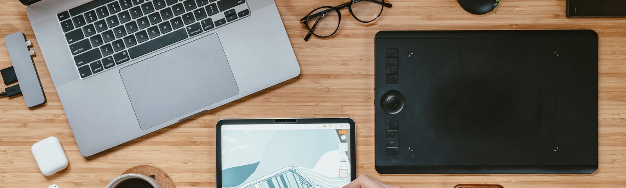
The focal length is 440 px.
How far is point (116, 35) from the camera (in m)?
0.657
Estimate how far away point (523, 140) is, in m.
0.675
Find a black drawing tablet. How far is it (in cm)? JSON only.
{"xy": [487, 102], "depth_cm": 67.5}
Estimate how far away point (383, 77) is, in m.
0.680
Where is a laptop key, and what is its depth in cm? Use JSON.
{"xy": [157, 43], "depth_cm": 66.0}
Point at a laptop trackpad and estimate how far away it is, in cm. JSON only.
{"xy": [178, 81], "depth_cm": 66.8}
